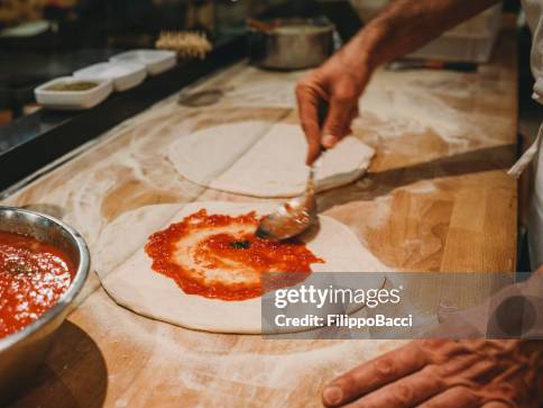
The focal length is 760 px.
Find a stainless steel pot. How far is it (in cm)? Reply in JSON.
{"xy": [290, 43], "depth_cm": 148.8}
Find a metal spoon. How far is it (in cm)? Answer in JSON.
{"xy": [295, 207], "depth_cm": 85.6}
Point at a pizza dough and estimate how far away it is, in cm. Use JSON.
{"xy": [192, 308], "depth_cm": 72.4}
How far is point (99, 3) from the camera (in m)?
1.590
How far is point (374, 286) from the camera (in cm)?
75.5
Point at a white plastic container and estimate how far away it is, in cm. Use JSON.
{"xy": [73, 96], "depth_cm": 108.6}
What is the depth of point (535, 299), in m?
0.648
